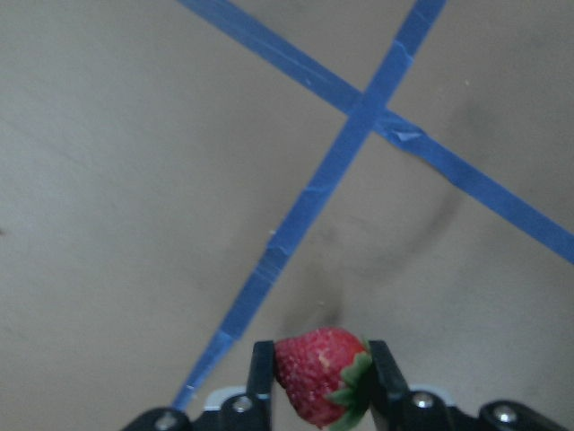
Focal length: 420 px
In camera coordinates, the spot at pixel (456, 309) has a depth of 169 mm.
The real-world distance between the spot at pixel (4, 321) and the spot at pixel (215, 89) is approximately 117 mm.
The camera is separated from the spot at pixel (4, 321) by 156 mm.
The camera's distance to the spot at pixel (365, 202) comes out to 160 mm.
